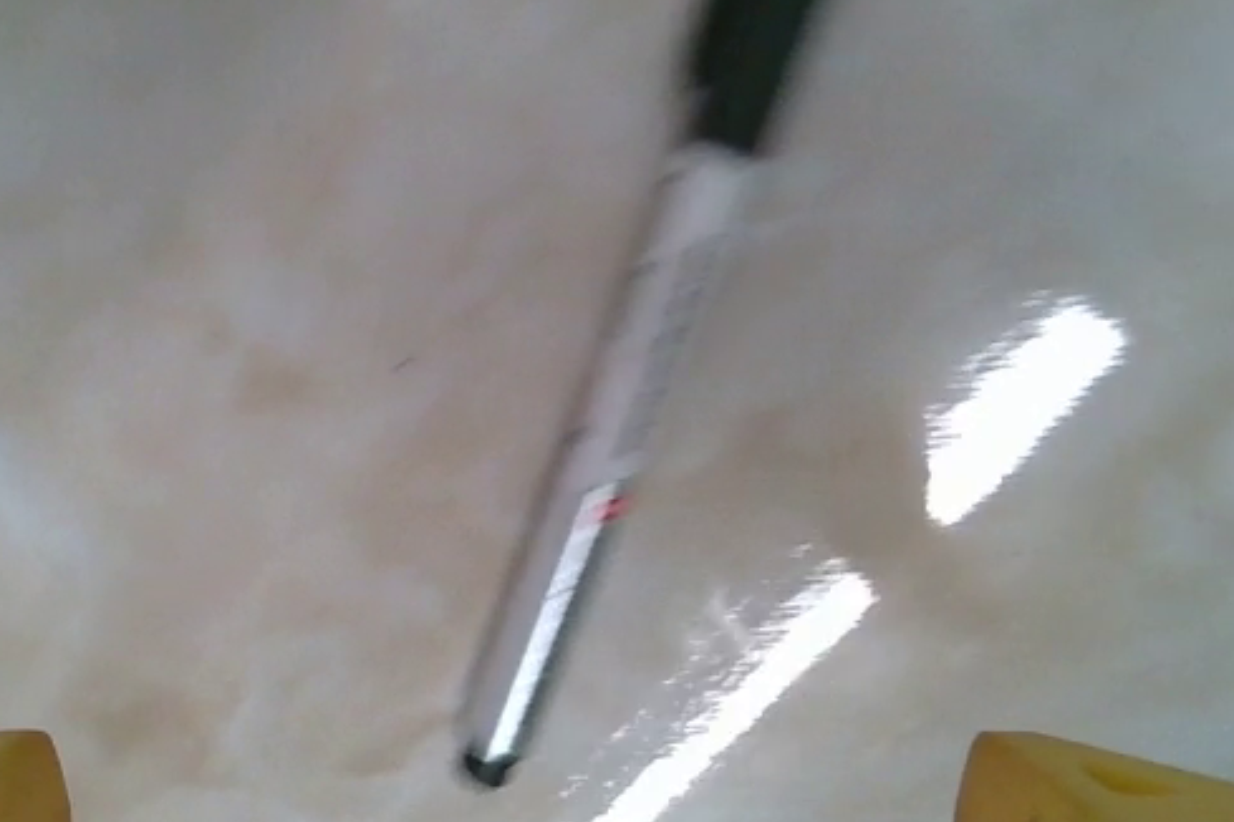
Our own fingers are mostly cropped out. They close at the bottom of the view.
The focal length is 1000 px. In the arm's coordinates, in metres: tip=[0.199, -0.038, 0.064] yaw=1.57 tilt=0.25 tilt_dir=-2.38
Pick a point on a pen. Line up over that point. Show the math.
Pen: pixel (639, 387)
Spot straight below the gripper: (577, 541)
Error right in the image: about 0.008 m
Error up in the image: about 0.024 m
Image right, in the arm's axes = (cos(yaw), sin(yaw)) = (cos(1.57), sin(1.57)) = (0.001, 1.000)
Image up, in the arm's axes = (-sin(yaw), cos(yaw)) = (-1.000, 0.001)
Move = error right * image right + error up * image up = 0.008 * (0.001, 1.000) + 0.024 * (-1.000, 0.001) = (-0.024, 0.008) m
Target = tip + move = (0.199, -0.038) + (-0.024, 0.008) = (0.175, -0.030) m
Length of the move = sqrt((-0.024)^2 + 0.008^2) = 0.025 m
Lined up before moving (within 0.02 m)? 0.025 >= 0.02, so no
